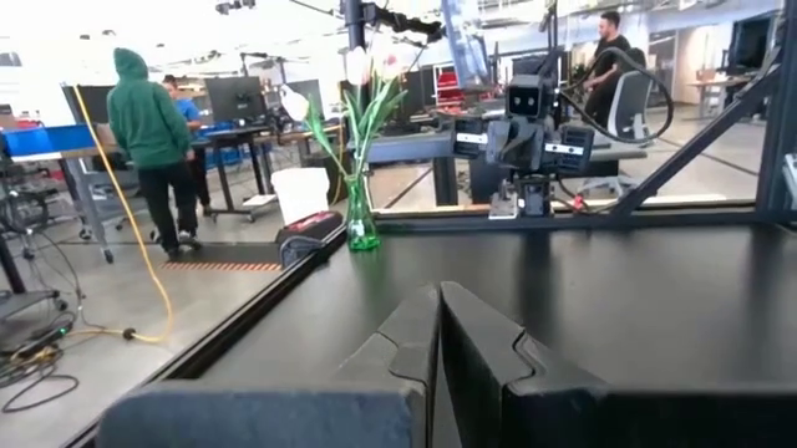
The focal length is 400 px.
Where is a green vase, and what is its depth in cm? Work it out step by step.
Location: (361, 228)
Endpoints: (346, 177), (366, 250)
Apparent span = sqrt((366 - 346)^2 + (250 - 177)^2) = 76 px
Actual span ≈ 13.5 cm
Distance from the camera = focal length * actual span / apparent span = 400 * 13.5 / 76 = 71.1 cm
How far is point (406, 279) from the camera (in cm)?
58.9
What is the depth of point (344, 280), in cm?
61.2
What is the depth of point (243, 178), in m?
5.290
